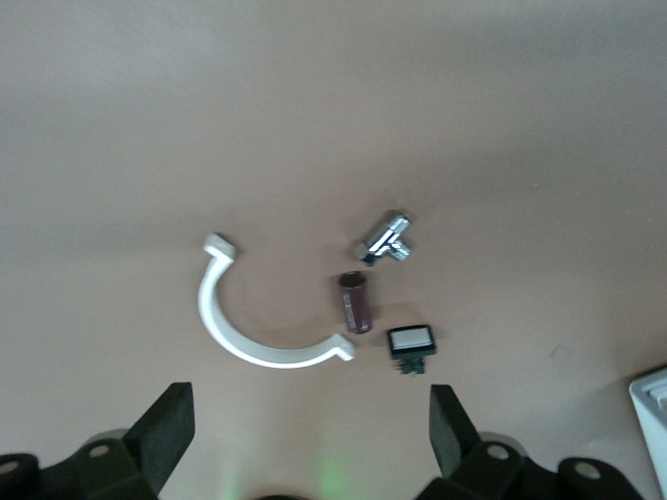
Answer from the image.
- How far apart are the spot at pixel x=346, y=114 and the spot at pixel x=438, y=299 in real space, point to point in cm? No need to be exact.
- 22cm.
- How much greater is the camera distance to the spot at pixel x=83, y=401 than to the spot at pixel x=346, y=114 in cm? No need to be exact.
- 16cm.
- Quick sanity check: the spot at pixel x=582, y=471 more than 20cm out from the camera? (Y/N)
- N.
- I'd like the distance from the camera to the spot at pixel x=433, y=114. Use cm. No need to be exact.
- 35cm.
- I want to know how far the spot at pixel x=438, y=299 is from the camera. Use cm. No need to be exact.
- 44cm.
